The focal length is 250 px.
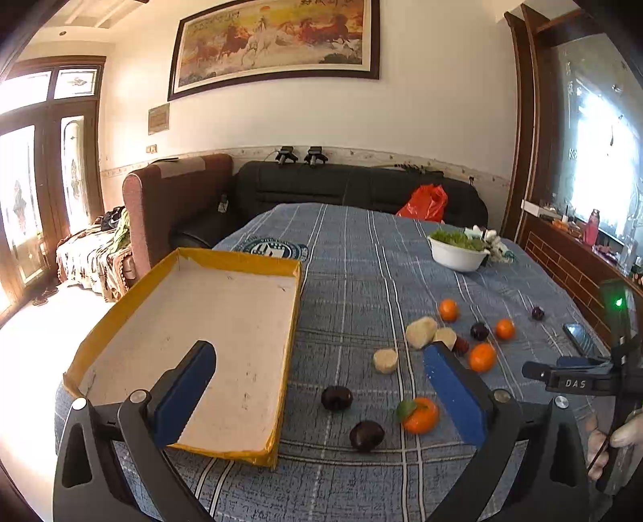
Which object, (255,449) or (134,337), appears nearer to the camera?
(255,449)

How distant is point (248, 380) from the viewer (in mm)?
229

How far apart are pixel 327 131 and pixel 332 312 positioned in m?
1.701

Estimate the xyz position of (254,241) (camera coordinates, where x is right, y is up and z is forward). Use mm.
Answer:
(-148, 64, 542)

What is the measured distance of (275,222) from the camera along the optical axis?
0.675 metres

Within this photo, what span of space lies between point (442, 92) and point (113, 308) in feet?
7.041

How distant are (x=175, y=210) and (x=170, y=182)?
0.178m

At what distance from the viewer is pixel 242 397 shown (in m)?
0.209

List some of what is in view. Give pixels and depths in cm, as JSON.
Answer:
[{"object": "yellow-rimmed tray", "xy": [201, 305], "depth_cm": 32.3}, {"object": "worktop", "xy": [354, 281], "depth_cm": 42.8}]

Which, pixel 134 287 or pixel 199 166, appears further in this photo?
pixel 199 166

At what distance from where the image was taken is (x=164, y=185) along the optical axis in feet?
3.723

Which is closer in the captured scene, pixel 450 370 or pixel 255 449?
pixel 450 370

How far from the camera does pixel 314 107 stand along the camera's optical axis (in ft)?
5.163

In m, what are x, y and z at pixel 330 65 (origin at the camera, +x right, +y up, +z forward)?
(0.079, 1.532, 1.377)

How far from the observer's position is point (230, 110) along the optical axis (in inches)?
64.86

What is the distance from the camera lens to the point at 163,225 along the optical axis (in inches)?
48.01

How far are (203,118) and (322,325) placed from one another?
2220 millimetres

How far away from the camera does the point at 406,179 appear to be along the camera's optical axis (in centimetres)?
155.0
